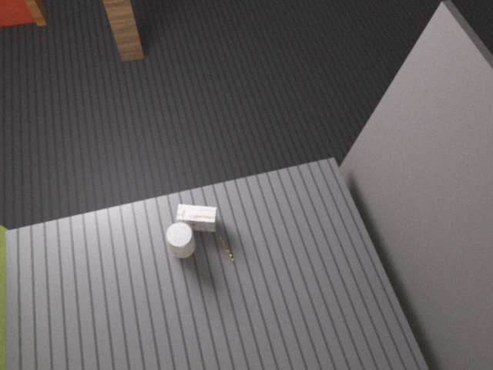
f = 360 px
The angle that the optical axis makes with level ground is 63 degrees.
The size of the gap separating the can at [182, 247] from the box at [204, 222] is 16 mm.
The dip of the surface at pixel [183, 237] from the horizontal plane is 0 degrees.
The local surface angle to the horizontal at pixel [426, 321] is 90 degrees.
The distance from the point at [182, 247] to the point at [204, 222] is 102 mm.
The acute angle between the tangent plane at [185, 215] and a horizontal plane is 1 degree.
